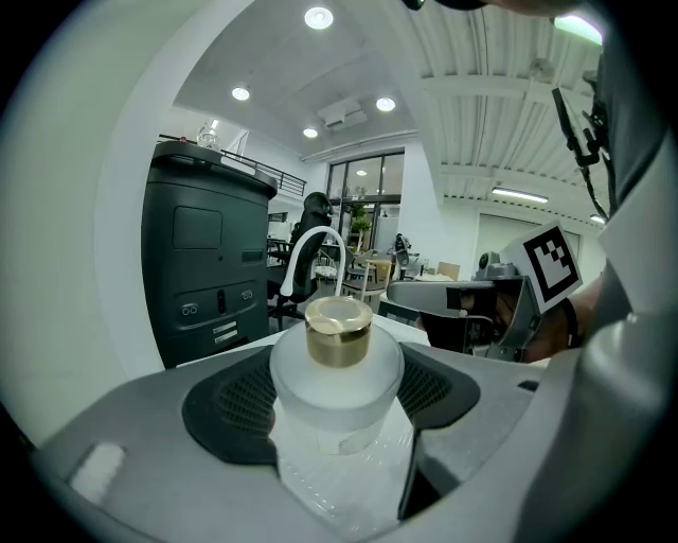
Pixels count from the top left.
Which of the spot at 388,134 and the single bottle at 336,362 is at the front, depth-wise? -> the single bottle at 336,362
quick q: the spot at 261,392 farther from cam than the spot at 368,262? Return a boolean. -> false
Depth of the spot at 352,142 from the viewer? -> 15.3 feet
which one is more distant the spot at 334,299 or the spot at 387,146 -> the spot at 387,146
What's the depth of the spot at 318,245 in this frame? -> 4.0 feet
